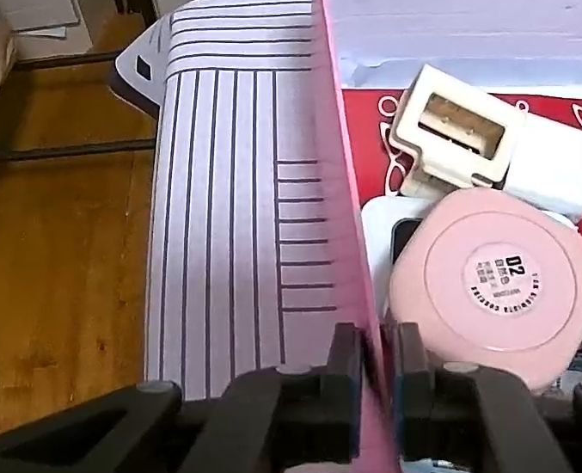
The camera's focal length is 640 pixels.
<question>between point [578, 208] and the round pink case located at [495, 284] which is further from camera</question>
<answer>Point [578, 208].</answer>
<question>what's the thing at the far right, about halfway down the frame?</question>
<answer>It's a rounded pink case with a circular printed label on it.</answer>
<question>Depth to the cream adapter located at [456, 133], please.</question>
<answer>27.0 cm.</answer>
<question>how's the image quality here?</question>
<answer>bright enough, a bit soft, gripper dark and blurry</answer>
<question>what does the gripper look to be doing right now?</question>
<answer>It seems to be gripping or closing on the edge of a thin pink sheet or panel.</answer>
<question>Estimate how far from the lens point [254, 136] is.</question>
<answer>31.1 cm.</answer>
